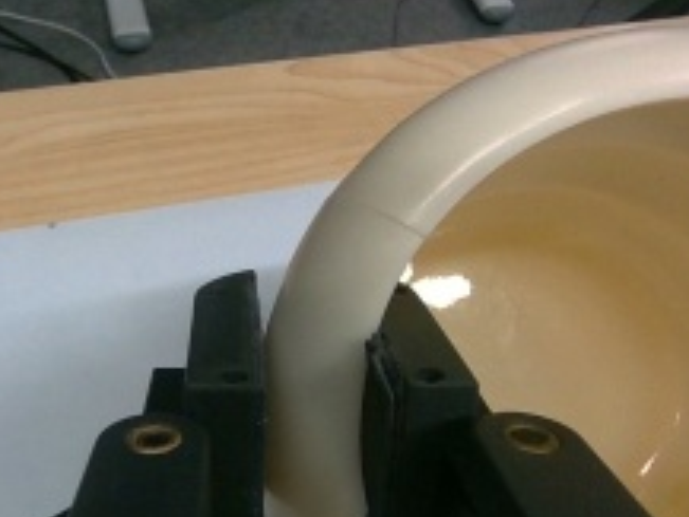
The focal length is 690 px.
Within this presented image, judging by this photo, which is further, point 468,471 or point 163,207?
point 163,207

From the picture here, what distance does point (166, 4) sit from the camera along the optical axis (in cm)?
136.9

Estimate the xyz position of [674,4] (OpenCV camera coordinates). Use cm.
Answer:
(58.3, -45.4, 138.2)

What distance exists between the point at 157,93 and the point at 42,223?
3.44 inches

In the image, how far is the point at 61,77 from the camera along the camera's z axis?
120.4 centimetres

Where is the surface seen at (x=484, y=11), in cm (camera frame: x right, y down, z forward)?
(27.3, -50.0, 149.8)

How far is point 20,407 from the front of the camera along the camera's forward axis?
18.6cm

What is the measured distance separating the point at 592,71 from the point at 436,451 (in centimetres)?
5.8

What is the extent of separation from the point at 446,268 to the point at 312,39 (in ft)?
4.211

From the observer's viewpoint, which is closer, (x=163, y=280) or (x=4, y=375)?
(x=4, y=375)

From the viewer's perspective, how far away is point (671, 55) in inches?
4.16

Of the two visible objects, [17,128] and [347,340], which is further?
[17,128]

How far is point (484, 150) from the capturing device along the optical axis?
9.8 cm

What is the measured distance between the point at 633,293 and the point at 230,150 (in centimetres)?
17.6

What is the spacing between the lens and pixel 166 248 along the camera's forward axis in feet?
0.760

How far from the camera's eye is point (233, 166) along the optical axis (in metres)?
0.289

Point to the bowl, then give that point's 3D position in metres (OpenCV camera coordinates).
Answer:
(674, 293), at (0.075, 0.009, 0.171)

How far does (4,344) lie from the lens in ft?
0.649
